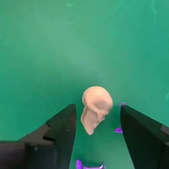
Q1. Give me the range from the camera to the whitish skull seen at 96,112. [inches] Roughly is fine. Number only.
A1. 4

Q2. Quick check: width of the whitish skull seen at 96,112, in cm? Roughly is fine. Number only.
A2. 2

